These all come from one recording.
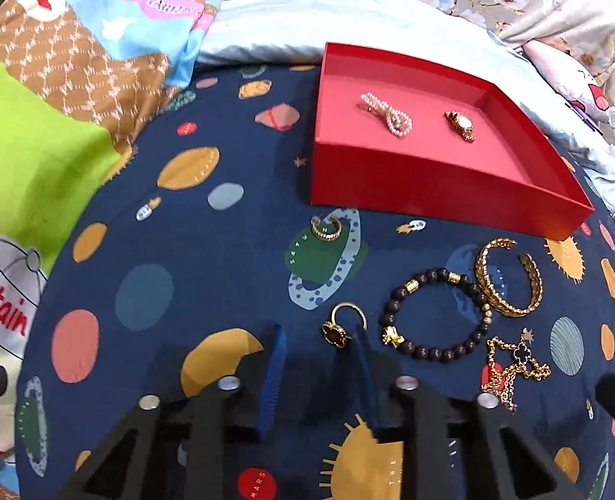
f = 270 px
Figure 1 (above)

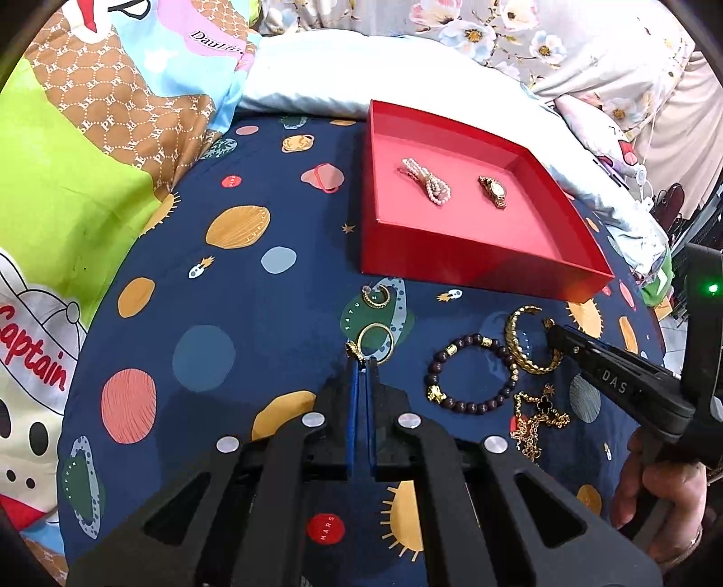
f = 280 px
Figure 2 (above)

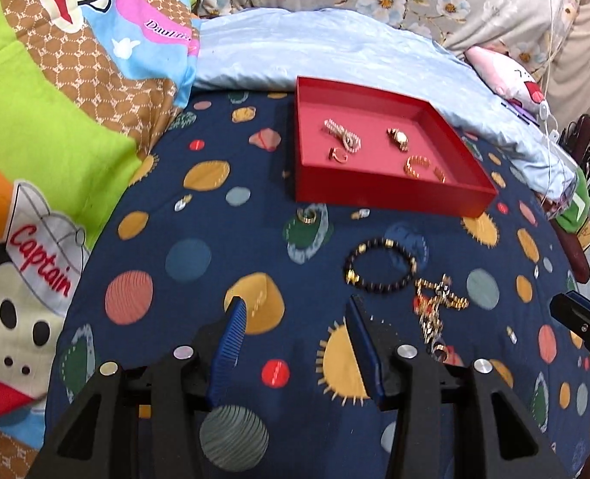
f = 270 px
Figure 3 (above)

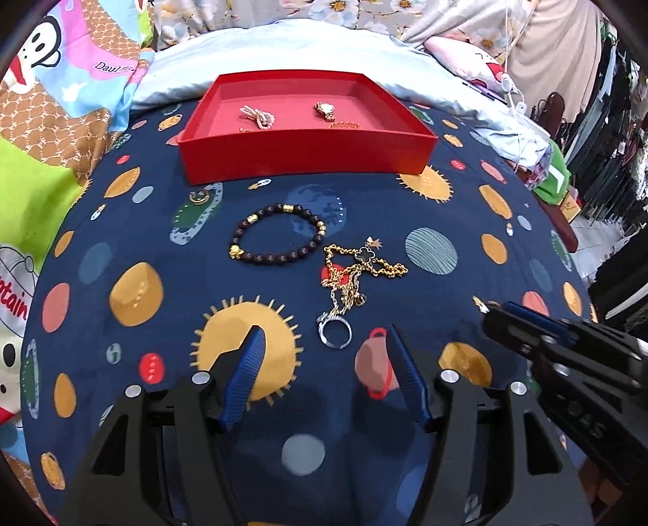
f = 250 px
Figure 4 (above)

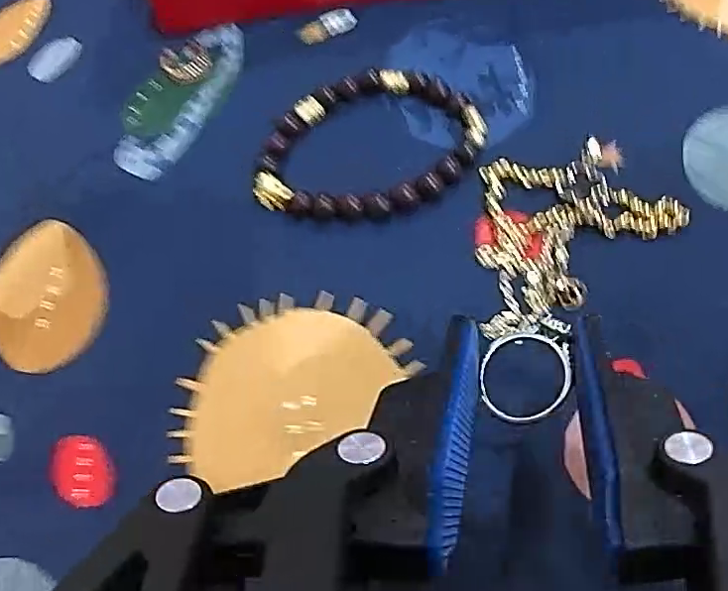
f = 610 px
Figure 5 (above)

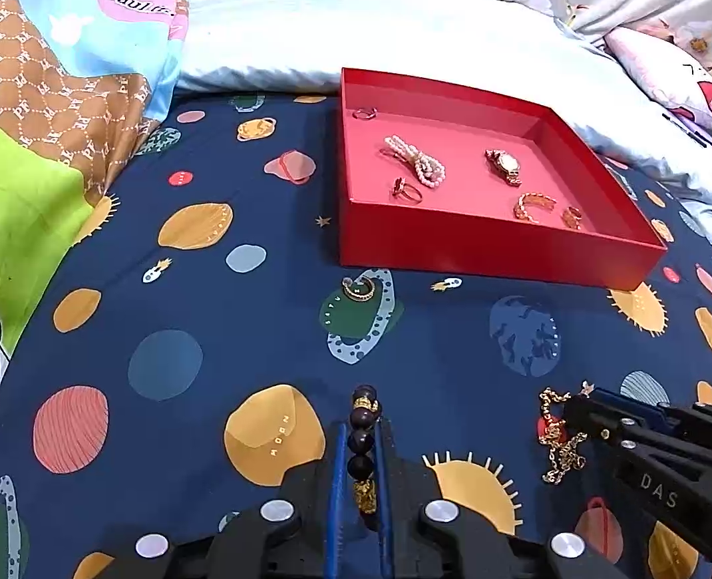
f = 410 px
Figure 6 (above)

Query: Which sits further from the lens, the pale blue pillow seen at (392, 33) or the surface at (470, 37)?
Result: It would be the surface at (470, 37).
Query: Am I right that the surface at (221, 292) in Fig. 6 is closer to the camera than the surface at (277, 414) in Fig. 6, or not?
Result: no
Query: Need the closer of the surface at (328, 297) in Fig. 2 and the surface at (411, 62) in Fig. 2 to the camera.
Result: It looks like the surface at (328, 297) in Fig. 2 is nearer.
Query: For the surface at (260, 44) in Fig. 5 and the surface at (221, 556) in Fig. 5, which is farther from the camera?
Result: The surface at (260, 44) in Fig. 5, by depth.
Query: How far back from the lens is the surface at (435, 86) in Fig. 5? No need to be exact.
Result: Somewhere near 7 inches.
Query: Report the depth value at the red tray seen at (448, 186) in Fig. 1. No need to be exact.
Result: It's roughly 6 inches from the lens.
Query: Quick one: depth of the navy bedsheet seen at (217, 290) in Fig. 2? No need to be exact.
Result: Looks like 7 inches.
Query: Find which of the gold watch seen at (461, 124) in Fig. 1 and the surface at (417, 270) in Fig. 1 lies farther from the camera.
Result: The gold watch seen at (461, 124) in Fig. 1 is more distant.
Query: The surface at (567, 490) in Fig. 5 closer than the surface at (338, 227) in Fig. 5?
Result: yes
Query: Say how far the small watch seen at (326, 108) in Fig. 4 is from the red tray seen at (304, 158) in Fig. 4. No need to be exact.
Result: Roughly 6 inches in a straight line.
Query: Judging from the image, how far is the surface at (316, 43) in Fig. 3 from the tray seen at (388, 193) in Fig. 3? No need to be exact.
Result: About 22 inches.
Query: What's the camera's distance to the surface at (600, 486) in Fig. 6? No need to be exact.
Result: 7 inches from the camera.
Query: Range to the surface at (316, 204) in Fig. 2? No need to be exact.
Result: It's about 9 inches away.
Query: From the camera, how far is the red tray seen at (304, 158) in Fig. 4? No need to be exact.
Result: 8 inches or so.
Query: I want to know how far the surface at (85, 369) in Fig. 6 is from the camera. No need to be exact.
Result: Somewhere near 7 inches.
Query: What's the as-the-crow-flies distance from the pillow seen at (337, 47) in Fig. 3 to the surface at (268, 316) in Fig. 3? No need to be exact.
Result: About 27 inches, straight-line.
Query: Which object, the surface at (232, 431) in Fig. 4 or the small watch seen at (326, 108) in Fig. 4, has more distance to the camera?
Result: The small watch seen at (326, 108) in Fig. 4 sits farther back.
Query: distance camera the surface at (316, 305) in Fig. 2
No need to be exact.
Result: The depth is 7 inches.
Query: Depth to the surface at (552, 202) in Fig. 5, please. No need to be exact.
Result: It's 7 inches away.
